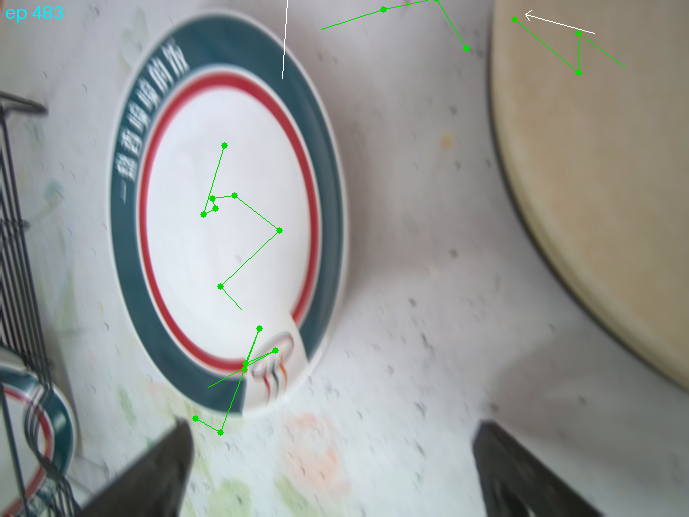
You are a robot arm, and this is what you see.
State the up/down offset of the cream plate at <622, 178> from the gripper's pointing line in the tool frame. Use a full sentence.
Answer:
Looking through the wrist camera, the vertical separation between the gripper's forward line and the cream plate at <622, 178> is 78 mm up.
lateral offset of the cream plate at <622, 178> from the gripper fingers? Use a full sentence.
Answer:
The left-right offset of the cream plate at <622, 178> with respect to the end effector is 57 mm to the right.
